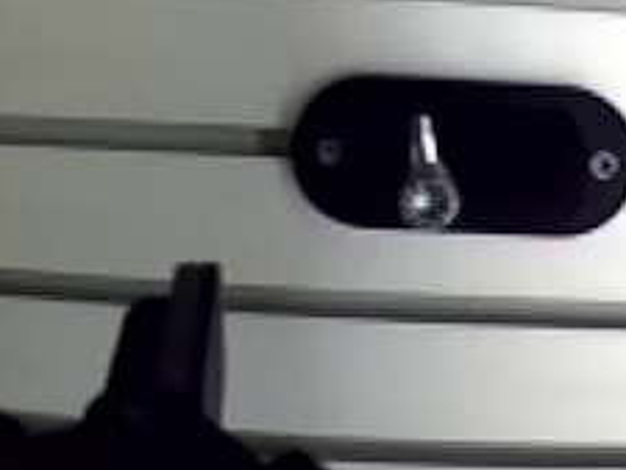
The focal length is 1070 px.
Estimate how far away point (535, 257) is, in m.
0.326
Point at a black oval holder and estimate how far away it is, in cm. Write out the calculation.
Position in the image: (535, 137)
Opposite edges: (459, 232), (467, 82)
Size in the image = √((467 - 459)² + (232 - 82)²) = 150 px
True size ≈ 4.4 cm
Distance from the camera = focal length · true size / size in the image = 1070 · 4.4 / 150 = 31.4 cm
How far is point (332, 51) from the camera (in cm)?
31.9
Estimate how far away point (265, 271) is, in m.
0.331
